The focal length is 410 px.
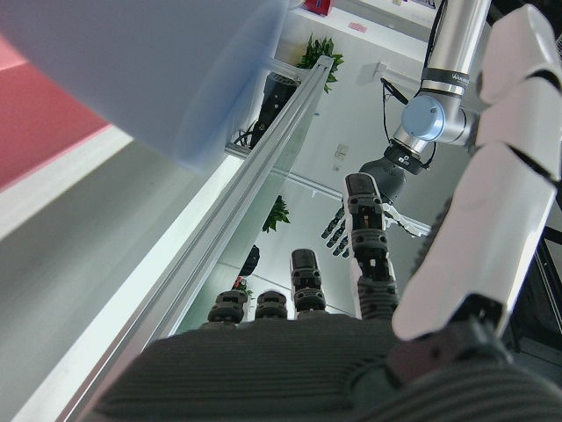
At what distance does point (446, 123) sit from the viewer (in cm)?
73.0

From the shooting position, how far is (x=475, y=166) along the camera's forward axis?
77 mm

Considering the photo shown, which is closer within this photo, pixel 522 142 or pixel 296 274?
pixel 522 142

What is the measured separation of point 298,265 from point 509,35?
0.189 metres

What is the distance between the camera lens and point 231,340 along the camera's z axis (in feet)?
0.268

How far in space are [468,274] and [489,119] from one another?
3.2 cm

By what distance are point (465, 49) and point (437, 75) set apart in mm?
61

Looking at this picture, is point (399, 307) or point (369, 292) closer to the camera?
point (399, 307)

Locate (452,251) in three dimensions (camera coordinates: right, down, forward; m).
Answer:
(0.031, 0.007, 0.073)

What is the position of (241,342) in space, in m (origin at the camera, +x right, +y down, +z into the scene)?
(-0.008, 0.026, 0.081)

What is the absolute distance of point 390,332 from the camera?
88mm

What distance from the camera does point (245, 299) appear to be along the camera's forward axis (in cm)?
21.7

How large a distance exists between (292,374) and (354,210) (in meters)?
0.148

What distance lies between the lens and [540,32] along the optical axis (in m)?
0.084

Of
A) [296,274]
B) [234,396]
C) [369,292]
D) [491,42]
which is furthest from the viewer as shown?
[296,274]

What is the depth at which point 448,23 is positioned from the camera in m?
0.699

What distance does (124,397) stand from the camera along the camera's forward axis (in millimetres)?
71

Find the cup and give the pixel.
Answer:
(132, 71)
